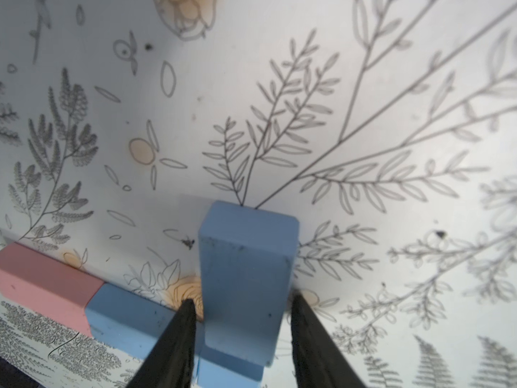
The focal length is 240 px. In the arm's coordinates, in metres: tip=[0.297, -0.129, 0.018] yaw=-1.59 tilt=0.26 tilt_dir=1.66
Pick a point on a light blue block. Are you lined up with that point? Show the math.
Light blue block: pixel (246, 274)
Spot straight below the gripper: (240, 308)
Offset right in the picture ~ 0.004 m
Offset up in the picture ~ 0.028 m
Picture right, in the arm's axes = (cos(yaw), sin(yaw)) = (cos(-1.59), sin(-1.59)) = (-0.019, -1.000)
Picture up, in the arm's axes = (-sin(yaw), cos(yaw)) = (1.000, -0.019)
Move = offset right * picture right + offset up * picture up = 0.004 * (-0.019, -1.000) + 0.028 * (1.000, -0.019) = (0.028, -0.005) m
New position = tip + move = (0.297, -0.129) + (0.028, -0.005) = (0.325, -0.134) m
Length of the move = sqrt(0.028**2 + (-0.005)**2) = 0.028 m
Lined up (within 0.02 m)? 0.028 >= 0.02, so no
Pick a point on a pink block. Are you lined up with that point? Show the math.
Pink block: pixel (42, 285)
Spot straight below the gripper: (240, 308)
Offset right in the picture ~ -0.101 m
Offset up in the picture ~ -0.014 m, after correcting for the viewing angle (in raw pixels, the point is above the landing spot)
Picture right, in the arm's axes = (cos(yaw), sin(yaw)) = (cos(-1.59), sin(-1.59)) = (-0.019, -1.000)
Picture up, in the arm's axes = (-sin(yaw), cos(yaw)) = (1.000, -0.019)
Move = offset right * picture right + offset up * picture up = -0.101 * (-0.019, -1.000) + (-0.014) * (1.000, -0.019) = (-0.012, 0.101) m
New position = tip + move = (0.297, -0.129) + (-0.012, 0.101) = (0.285, -0.028) m
Length of the move = sqrt((-0.012)**2 + 0.101**2) = 0.102 m
Lined up (within 0.02 m)? 0.102 >= 0.02, so no
